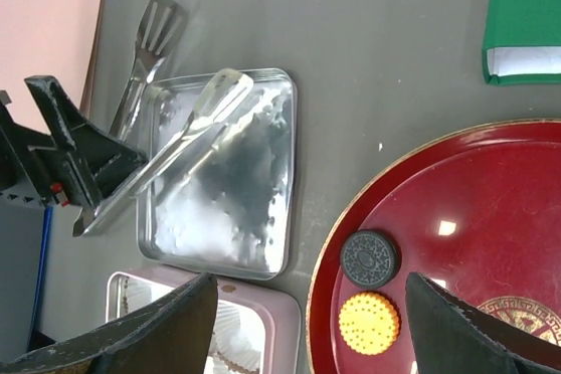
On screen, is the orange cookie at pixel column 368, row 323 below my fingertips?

Yep

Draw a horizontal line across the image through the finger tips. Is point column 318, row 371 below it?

Yep

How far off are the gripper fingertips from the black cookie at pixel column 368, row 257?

15.5 cm

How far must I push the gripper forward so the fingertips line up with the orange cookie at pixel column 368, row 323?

5.8 cm

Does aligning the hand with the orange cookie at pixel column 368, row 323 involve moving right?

Yep

